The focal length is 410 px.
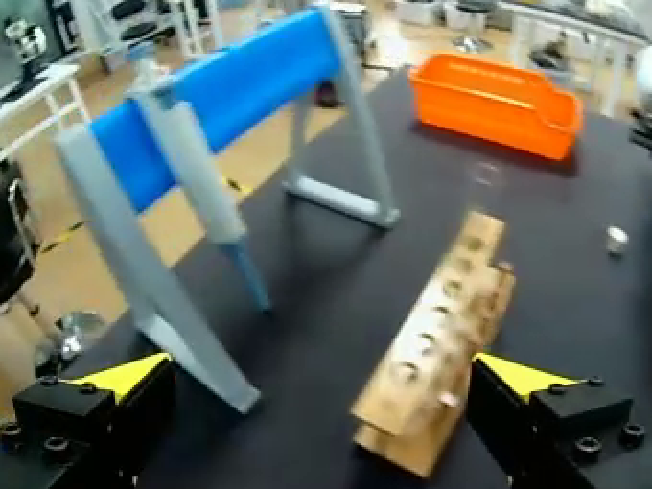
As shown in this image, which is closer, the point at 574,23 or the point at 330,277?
the point at 330,277

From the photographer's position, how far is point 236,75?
0.968 feet

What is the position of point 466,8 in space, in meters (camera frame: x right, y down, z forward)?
(1.151, -1.873, 2.739)

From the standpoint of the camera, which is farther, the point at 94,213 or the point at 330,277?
the point at 330,277

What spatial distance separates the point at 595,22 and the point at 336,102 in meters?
1.514

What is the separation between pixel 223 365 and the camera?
32.6 cm

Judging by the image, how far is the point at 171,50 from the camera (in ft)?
11.557

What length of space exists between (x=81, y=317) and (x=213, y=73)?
55.41 inches

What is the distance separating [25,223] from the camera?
0.879 metres

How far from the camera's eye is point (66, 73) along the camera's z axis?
1300 millimetres

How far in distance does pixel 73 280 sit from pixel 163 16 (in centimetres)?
337.1

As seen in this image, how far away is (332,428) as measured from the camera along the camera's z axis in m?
0.345

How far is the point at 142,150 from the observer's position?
247 mm

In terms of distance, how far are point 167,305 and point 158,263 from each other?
0.109ft

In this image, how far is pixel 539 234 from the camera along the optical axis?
48.2 cm

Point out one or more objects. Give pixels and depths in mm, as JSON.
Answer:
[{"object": "rack", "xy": [434, 346], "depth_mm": 303}]

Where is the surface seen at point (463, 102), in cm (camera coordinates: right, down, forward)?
(22.4, -22.6, 60.5)

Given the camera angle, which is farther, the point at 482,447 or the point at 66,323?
the point at 66,323
